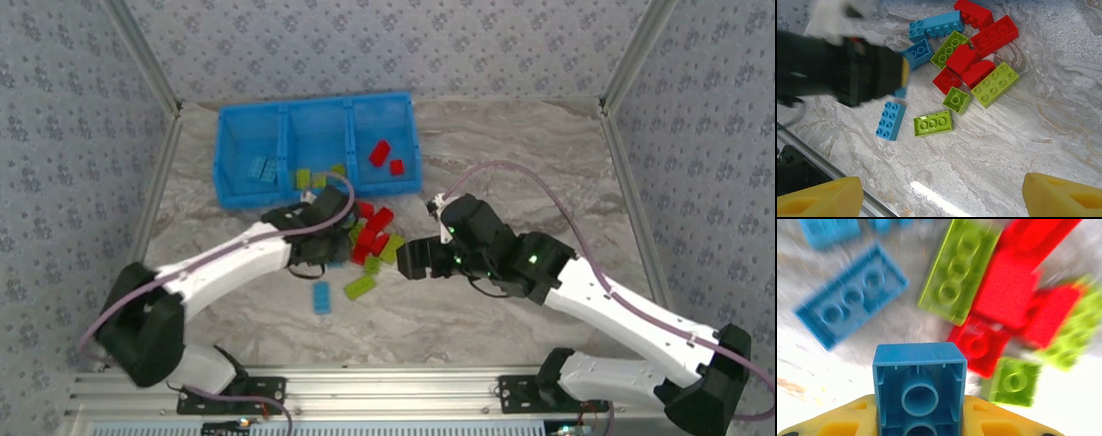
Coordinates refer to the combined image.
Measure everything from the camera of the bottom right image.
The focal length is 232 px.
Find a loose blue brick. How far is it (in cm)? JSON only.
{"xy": [852, 295], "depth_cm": 13.9}
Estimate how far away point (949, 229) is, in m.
0.140
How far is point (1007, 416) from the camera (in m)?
0.071
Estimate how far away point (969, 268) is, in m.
0.148
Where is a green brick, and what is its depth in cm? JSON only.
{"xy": [960, 266], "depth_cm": 14.6}
